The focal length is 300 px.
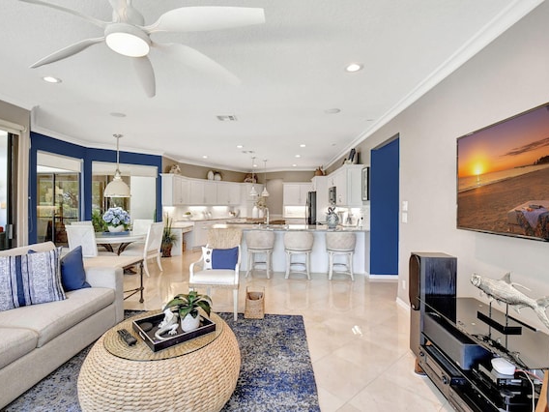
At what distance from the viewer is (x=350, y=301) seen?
419 cm

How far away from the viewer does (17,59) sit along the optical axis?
107 inches

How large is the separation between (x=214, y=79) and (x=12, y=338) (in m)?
2.79

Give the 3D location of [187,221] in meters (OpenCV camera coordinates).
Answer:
(-2.52, 0.46, 8.54)

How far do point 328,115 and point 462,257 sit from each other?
2.71m

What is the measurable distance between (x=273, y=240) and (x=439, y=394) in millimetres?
3564

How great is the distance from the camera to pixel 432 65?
2.87 metres

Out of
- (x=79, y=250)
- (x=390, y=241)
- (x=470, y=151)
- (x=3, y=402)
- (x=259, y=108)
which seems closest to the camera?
(x=3, y=402)

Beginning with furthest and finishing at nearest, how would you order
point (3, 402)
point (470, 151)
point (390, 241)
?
1. point (390, 241)
2. point (470, 151)
3. point (3, 402)

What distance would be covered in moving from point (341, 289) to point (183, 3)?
4193 mm

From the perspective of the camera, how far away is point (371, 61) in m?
2.78

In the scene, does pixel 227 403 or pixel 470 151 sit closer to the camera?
pixel 227 403

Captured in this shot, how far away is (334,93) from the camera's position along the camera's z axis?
3.58m

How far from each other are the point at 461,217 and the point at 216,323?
216cm

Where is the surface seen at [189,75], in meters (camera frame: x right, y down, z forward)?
(-0.89, -1.36, 3.10)

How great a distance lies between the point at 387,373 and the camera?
7.97 feet

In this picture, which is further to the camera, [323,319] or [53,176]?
[53,176]

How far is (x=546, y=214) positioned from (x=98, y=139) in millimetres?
7016

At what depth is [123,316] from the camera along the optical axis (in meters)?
3.27

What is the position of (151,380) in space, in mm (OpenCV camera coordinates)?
(-672, 949, 1608)

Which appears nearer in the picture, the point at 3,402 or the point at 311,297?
the point at 3,402

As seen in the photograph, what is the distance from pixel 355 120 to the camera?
4.74m

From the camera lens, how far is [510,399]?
1.59 meters
